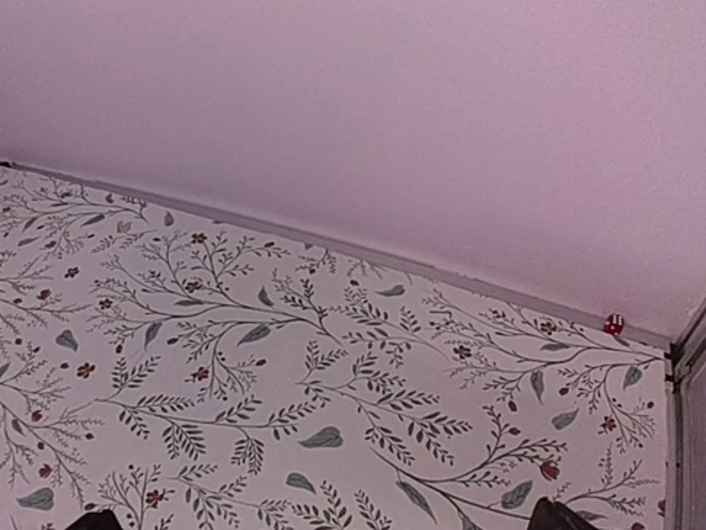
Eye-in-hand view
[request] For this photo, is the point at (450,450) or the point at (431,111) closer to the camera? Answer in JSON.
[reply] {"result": "point at (450,450)"}
